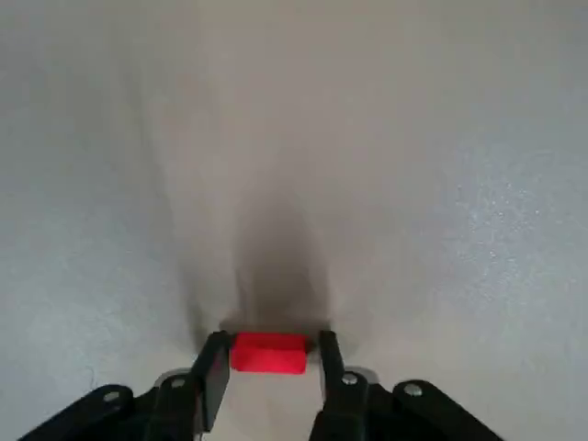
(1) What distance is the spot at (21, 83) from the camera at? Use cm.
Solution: about 13.7 cm
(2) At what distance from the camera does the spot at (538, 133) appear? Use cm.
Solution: about 13.5 cm
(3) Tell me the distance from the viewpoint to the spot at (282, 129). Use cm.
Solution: about 13.8 cm
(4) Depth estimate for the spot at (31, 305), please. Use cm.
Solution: about 15.8 cm
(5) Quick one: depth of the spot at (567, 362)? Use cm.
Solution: about 15.5 cm
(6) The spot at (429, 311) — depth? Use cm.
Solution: about 15.2 cm
